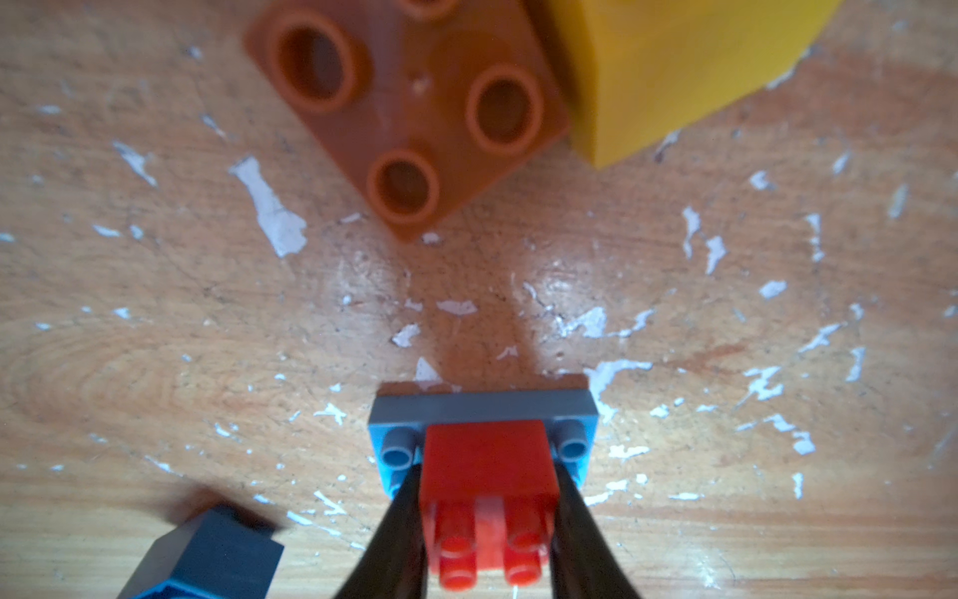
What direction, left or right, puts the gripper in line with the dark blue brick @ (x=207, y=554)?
left
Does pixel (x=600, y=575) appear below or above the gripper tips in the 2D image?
In the 2D image, pixel (x=600, y=575) is below the gripper tips.
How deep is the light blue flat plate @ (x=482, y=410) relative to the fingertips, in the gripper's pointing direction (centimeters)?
0.7cm or so.
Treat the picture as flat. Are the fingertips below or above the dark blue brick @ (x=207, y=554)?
In the picture, the fingertips are above the dark blue brick @ (x=207, y=554).
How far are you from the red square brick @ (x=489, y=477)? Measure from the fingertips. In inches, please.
Around 0.8in to the red square brick @ (x=489, y=477).
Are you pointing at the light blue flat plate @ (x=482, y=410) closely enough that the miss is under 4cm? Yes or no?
Yes.
